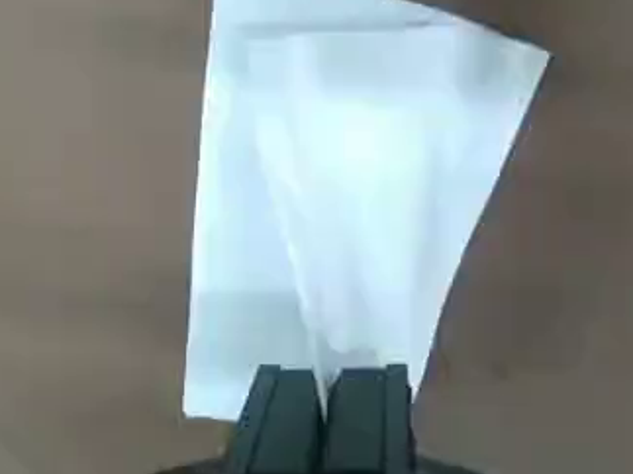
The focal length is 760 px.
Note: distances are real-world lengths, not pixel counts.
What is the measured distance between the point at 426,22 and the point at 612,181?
0.200 ft

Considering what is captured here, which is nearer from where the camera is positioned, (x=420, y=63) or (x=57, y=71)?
(x=420, y=63)

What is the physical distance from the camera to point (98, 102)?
20.6cm

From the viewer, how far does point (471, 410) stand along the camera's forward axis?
0.223 meters

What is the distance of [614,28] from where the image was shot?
0.166m

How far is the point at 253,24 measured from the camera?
182 mm

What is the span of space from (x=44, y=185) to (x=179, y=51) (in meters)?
0.060

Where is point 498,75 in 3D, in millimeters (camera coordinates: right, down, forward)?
(43, -38, 174)

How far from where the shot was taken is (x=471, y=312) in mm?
208

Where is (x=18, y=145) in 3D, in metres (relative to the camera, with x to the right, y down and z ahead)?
(-0.083, -0.026, 0.219)

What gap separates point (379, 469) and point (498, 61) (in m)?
0.101

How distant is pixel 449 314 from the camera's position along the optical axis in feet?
0.688

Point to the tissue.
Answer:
(357, 183)

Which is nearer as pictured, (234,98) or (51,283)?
(234,98)

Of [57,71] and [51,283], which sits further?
[51,283]

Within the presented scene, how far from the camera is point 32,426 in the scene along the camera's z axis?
267mm

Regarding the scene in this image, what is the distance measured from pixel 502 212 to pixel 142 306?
11.1cm

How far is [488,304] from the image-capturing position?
0.206 m
